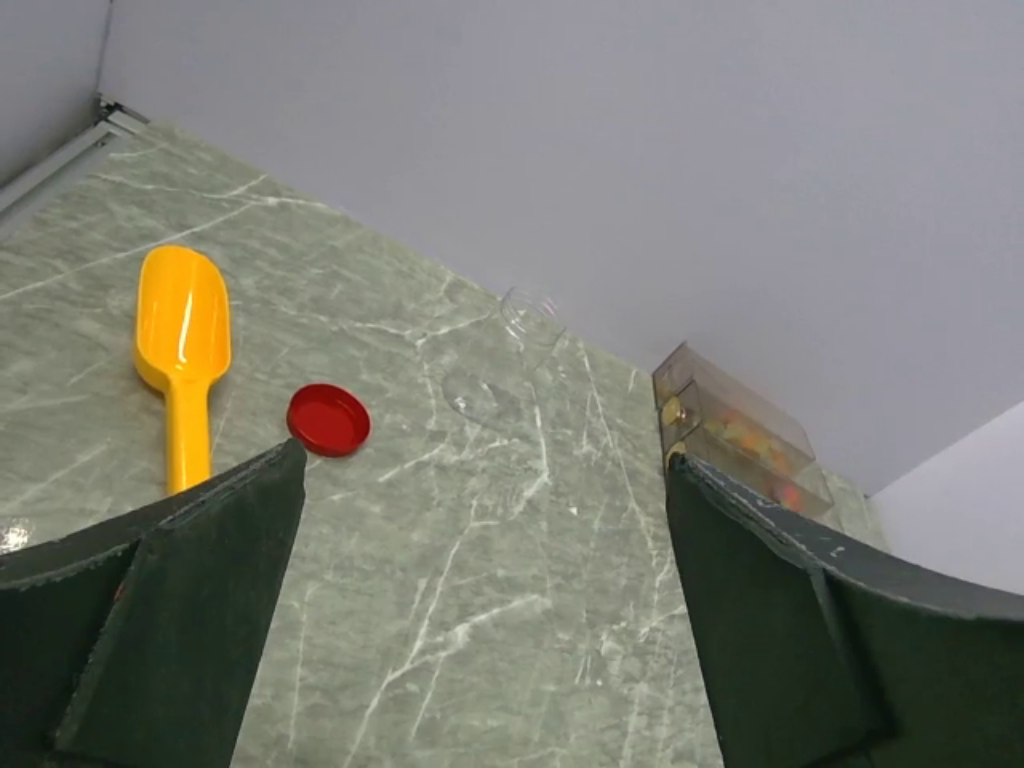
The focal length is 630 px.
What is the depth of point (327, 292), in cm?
60.1
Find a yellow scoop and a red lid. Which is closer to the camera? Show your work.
Yellow scoop: pixel (183, 320), depth: about 42.2 cm
Red lid: pixel (328, 420), depth: about 49.9 cm
Compare the depths: 42.2 < 49.9
Closer to the camera: yellow scoop
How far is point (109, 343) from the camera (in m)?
0.438
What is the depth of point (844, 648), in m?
0.071
